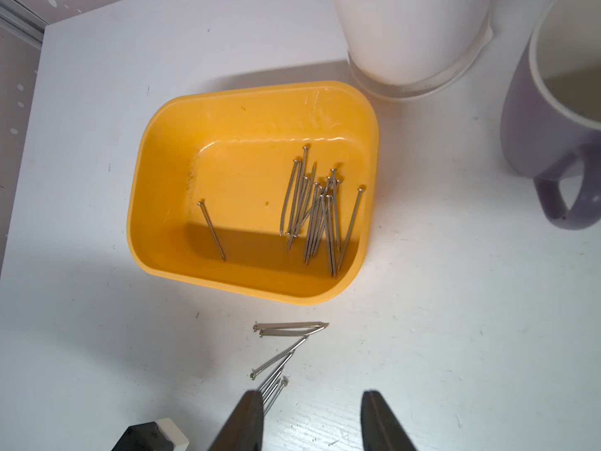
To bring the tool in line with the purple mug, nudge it right.
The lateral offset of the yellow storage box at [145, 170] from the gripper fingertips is 172 mm to the left.
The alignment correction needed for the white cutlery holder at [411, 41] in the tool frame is 68 mm to the right and 119 mm up.
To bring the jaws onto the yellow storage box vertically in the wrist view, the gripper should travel 22 mm up.
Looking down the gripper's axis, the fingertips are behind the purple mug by 89 mm.
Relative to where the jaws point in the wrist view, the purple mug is 74 mm up.
